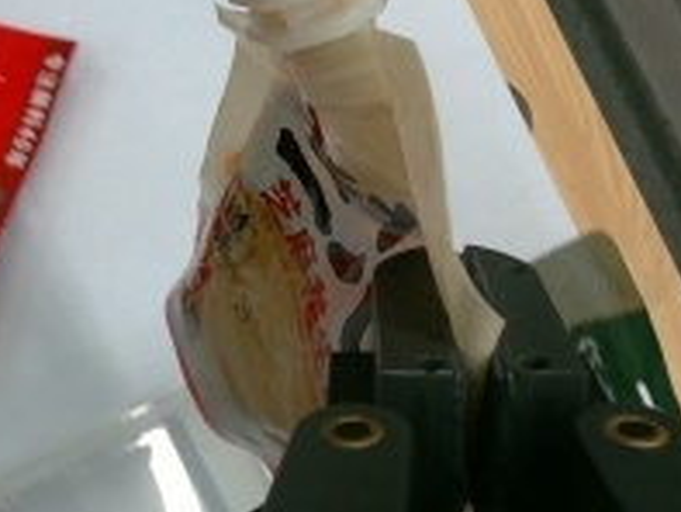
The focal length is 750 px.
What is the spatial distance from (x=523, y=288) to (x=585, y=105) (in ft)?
1.498

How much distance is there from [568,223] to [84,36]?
0.287 meters

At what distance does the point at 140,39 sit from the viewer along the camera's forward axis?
1.213 ft

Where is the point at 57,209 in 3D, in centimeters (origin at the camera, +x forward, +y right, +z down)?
(33.4, -12.2, -2.0)

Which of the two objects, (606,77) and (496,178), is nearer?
(496,178)

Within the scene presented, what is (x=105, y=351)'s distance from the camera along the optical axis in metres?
0.326

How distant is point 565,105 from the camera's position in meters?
0.504

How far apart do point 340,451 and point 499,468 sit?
0.020 metres

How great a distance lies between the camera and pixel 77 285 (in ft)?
1.079

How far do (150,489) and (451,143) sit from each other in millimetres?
244

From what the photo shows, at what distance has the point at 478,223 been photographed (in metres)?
0.424

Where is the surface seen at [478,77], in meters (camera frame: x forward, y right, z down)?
(0.451, 0.084, -0.108)

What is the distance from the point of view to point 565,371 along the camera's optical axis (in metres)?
0.075

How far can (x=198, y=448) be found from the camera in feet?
1.087

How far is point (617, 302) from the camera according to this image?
24.4 centimetres

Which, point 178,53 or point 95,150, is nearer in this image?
point 95,150

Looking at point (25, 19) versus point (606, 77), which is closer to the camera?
point (25, 19)

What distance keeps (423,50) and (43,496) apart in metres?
0.305

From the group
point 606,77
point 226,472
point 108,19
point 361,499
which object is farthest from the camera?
point 606,77

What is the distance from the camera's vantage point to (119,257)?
33.8 centimetres

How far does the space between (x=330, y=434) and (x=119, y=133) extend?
31.0 centimetres

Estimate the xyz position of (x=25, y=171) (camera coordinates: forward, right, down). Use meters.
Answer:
(0.316, -0.129, -0.035)

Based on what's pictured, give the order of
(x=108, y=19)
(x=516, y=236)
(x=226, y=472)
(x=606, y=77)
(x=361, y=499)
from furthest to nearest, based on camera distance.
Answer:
(x=606, y=77) → (x=516, y=236) → (x=108, y=19) → (x=226, y=472) → (x=361, y=499)
